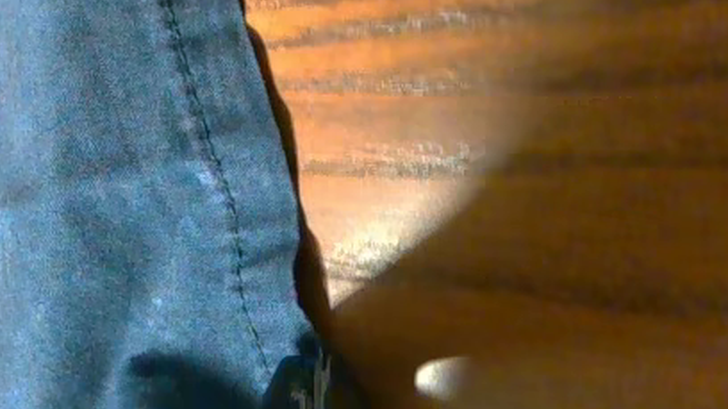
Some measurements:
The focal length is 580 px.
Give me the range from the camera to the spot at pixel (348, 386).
3.1 inches
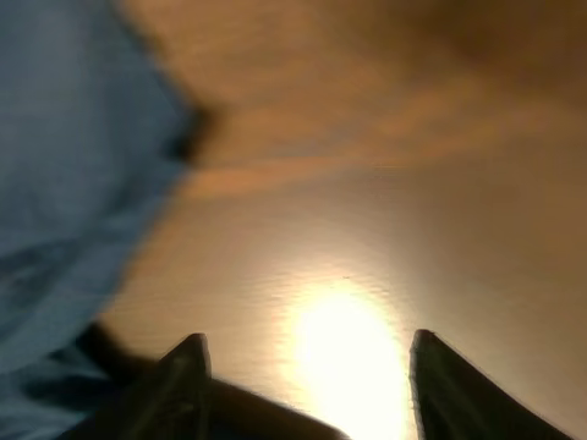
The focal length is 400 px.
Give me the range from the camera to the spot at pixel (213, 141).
8.8 inches
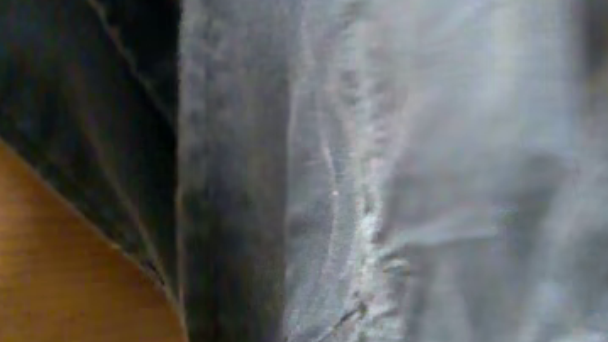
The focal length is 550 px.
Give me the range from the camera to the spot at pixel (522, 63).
12.2 inches
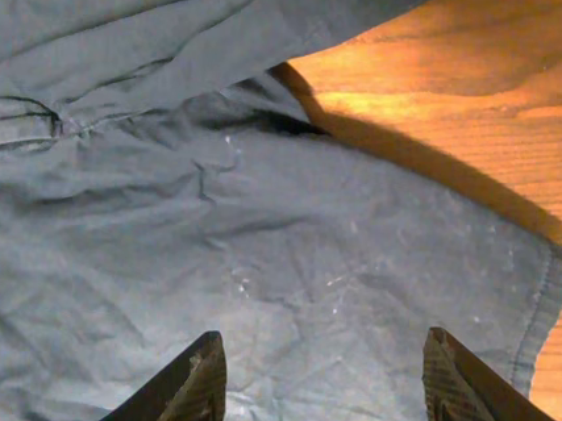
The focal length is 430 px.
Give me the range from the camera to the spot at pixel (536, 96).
8.9 inches
